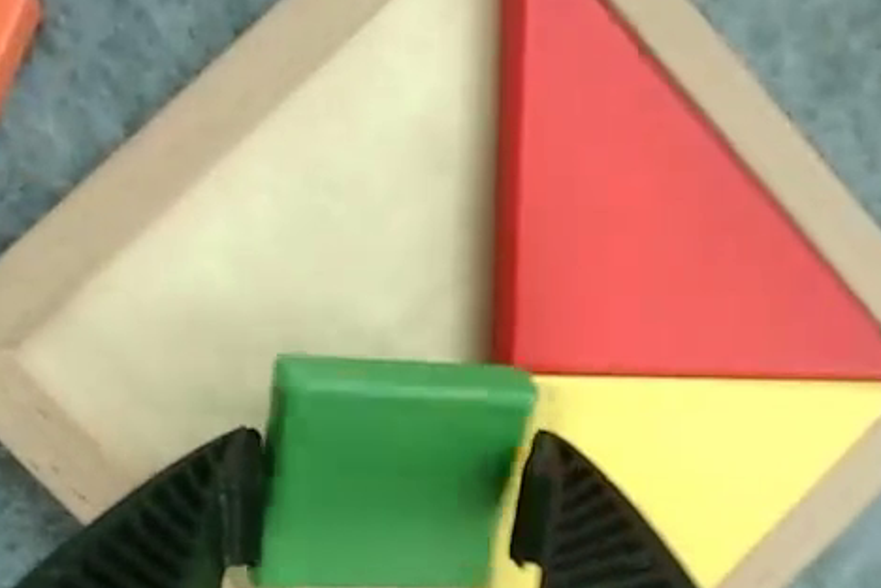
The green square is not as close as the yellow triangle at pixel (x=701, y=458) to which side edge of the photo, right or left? Right
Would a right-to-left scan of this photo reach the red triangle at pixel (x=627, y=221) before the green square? Yes
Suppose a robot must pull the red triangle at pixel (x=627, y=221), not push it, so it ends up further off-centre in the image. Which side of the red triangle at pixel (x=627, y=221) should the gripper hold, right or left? Right
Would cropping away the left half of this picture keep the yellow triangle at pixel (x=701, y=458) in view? Yes
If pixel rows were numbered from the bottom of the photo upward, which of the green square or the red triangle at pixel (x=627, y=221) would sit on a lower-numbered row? The green square
